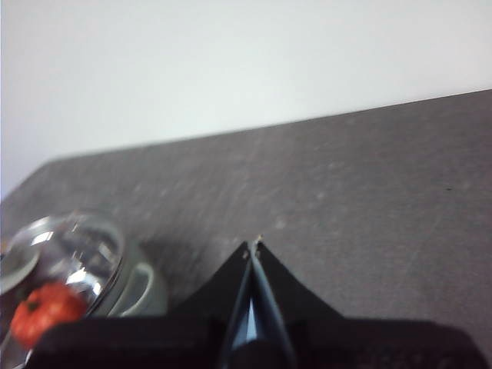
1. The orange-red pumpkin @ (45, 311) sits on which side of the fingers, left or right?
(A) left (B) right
A
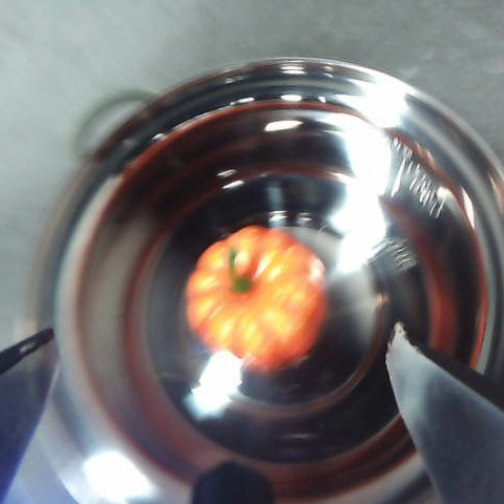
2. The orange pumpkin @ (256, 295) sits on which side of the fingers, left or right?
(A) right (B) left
A
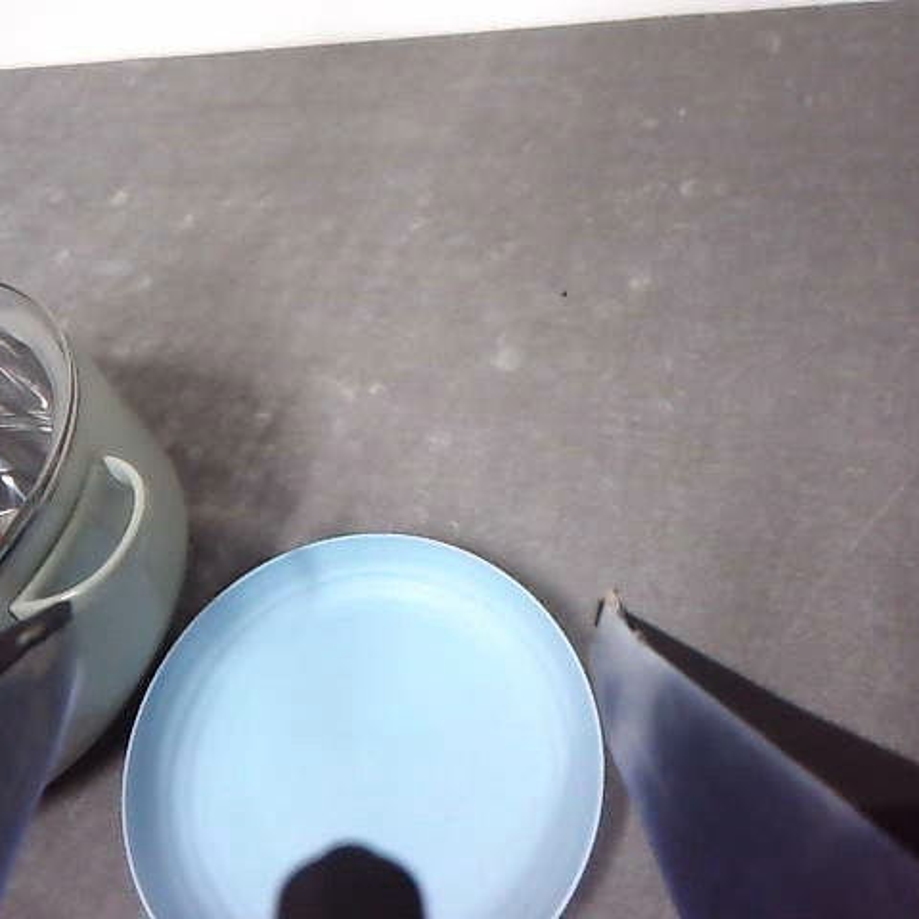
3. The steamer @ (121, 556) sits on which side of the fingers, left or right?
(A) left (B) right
A
